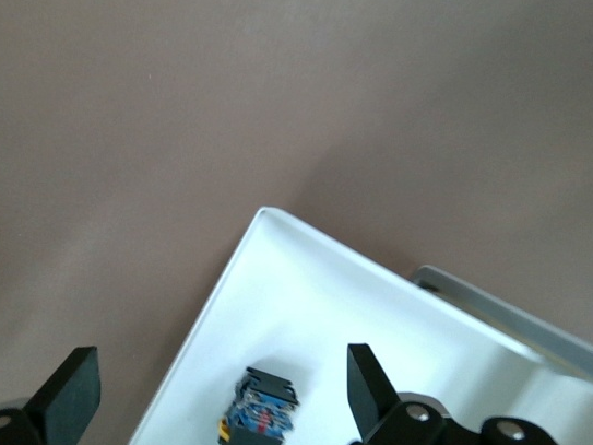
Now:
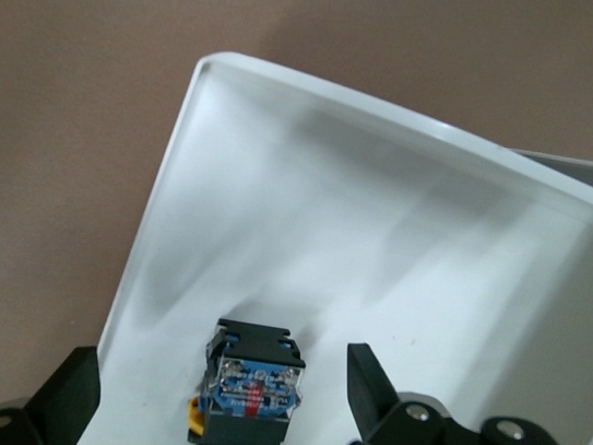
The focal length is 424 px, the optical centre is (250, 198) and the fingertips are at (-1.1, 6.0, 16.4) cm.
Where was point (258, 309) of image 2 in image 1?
[273, 365]
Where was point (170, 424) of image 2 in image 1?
[203, 436]
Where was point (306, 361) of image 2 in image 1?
[300, 402]
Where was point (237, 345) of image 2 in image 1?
[258, 384]
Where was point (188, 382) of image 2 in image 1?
[220, 407]
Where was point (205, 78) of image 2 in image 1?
[263, 218]
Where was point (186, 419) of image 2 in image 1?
[217, 430]
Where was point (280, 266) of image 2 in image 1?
[291, 338]
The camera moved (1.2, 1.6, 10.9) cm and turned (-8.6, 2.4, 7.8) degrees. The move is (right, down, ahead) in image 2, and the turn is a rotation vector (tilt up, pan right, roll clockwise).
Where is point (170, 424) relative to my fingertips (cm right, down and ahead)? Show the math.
Match in image 1: (203, 436)
Lens distortion: small
With the camera's turn undone = (203, 436) rotated by (8.6, -2.4, -7.8) degrees = (215, 364)
Parallax in y = 364 - 424 = -60 px
Pixels from centre = 364 - 198 = 166 px
Depth = (focal length * move down - pixels from centre * move ahead) / parallax = (424 * 1.6 - 166 * 10.9) / (-60) = (678.4 - 1809.4) / (-60) = -1131 / (-60) = 18.9 cm
Right of the camera = (x - centre x) * depth / focal length = (170 - 250) * 18.9 / 424 = -3.6 cm
Down from the camera = (y - centre y) * depth / focal length = (424 - 198) * 18.9 / 424 = 10.1 cm
From the fingertips = (right, down, depth) - fingertips = (-3.6, 10.1, 18.9) - (-1.1, 6.0, 16.4) = (-2.5, 4.1, 2.5) cm
Is that point where the fingertips would close? no
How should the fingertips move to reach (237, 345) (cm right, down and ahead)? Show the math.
Match in image 1: (258, 384)
Lens distortion: small
With the camera's turn undone = (258, 384) rotated by (8.6, -2.4, -7.8) degrees = (260, 311)
Parallax in y = 311 - 345 = -34 px
Pixels from centre = 311 - 198 = 113 px
Depth = (focal length * move down - pixels from centre * move ahead) / parallax = (424 * 1.6 - 113 * 10.9) / (-34) = (678.4 - 1231.7) / (-34) = -553.3 / (-34) = 16.3 cm
Right of the camera = (x - centre x) * depth / focal length = (237 - 250) * 16.3 / 424 = -0.5 cm
Down from the camera = (y - centre y) * depth / focal length = (345 - 198) * 16.3 / 424 = 5.7 cm
From the fingertips = (right, down, depth) - fingertips = (-0.5, 5.7, 16.3) - (-1.1, 6.0, 16.4) = (0.6, -0.3, -0.1) cm
Is that point where the fingertips would close? yes
